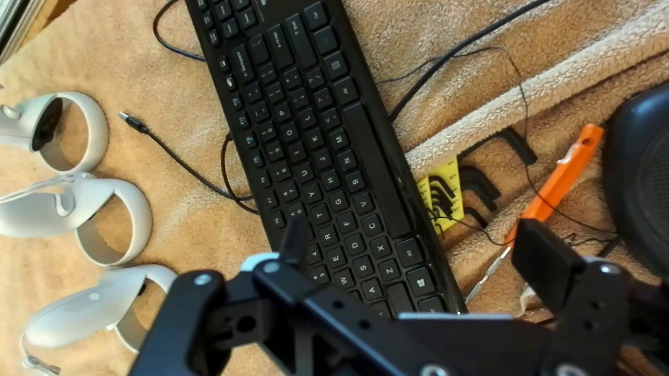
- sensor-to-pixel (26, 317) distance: 19.4 in
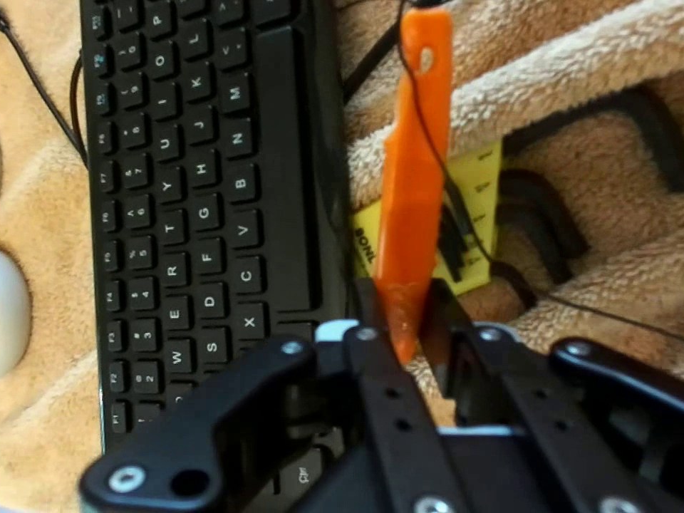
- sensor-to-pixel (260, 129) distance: 8.2 in
